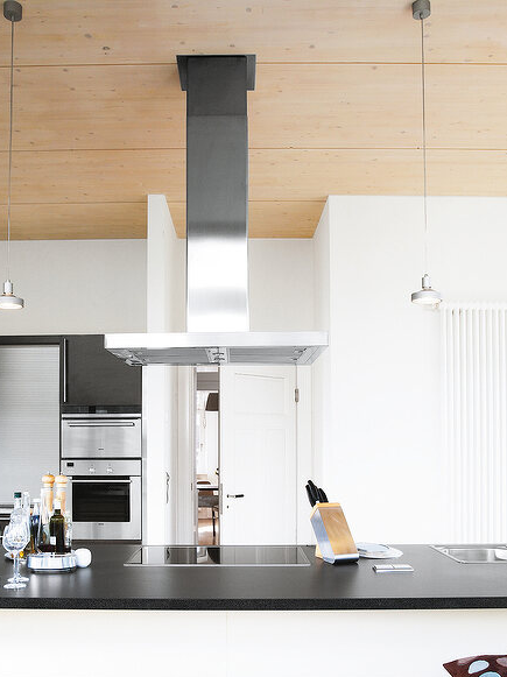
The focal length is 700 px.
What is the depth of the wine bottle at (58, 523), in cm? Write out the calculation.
Edges: (57, 500), (60, 553)
True size: about 18.6 cm
Size in the image = sqrt((60 - 57)^2 + (553 - 500)^2) = 53 px
Distance = focal length * true size / size in the image = 700 * 18.6 / 53 = 245.7 cm
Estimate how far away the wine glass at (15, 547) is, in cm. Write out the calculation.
Edges: (17, 519), (13, 589)
True size: about 22.3 cm
Size in the image = sqrt((17 - 13)^2 + (589 - 519)^2) = 70 px
Distance = focal length * true size / size in the image = 700 * 22.3 / 70 = 223.0 cm
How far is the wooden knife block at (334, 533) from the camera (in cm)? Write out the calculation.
Edges: (329, 502), (338, 562)
True size: about 22.0 cm
Size in the image = sqrt((338 - 329)^2 + (562 - 502)^2) = 61 px
Distance = focal length * true size / size in the image = 700 * 22.0 / 61 = 252.5 cm
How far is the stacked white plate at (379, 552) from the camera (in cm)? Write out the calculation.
Edges: (357, 550), (402, 552)
True size: about 17.2 cm
Size in the image = sqrt((402 - 357)^2 + (552 - 550)^2) = 45 px
Distance = focal length * true size / size in the image = 700 * 17.2 / 45 = 267.6 cm
